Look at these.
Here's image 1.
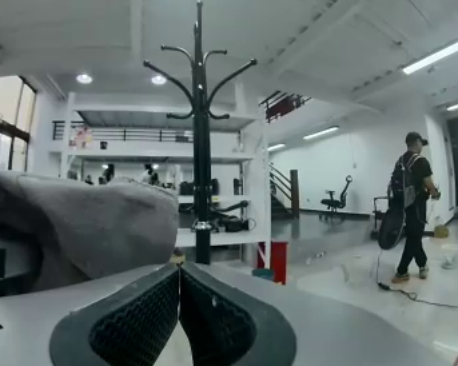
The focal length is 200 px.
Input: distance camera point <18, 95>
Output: roughly 11.2 feet
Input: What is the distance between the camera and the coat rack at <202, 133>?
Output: roughly 2.0 feet
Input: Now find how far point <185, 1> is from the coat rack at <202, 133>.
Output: roughly 5.8 feet
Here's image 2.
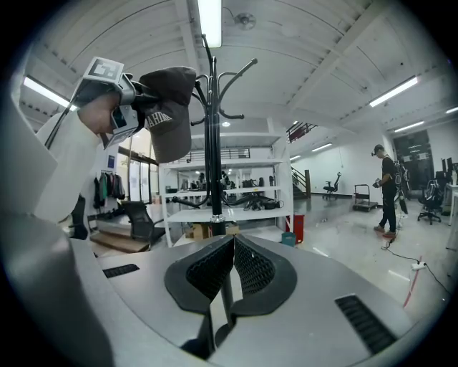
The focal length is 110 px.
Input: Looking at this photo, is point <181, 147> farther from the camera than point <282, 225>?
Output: no
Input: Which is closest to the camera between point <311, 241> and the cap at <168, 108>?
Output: the cap at <168, 108>
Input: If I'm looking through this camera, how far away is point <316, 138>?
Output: roughly 10.8 feet
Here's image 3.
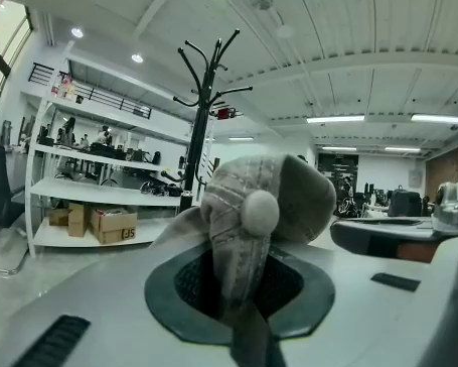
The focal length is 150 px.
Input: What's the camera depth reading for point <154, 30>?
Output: roughly 4.3 feet
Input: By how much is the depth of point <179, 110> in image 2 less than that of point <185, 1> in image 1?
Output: 4.0 feet
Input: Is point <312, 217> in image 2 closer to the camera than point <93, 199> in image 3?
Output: no
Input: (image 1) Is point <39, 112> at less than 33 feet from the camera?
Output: yes
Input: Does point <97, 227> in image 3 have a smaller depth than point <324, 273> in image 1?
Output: yes
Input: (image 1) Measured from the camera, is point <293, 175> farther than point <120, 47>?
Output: yes
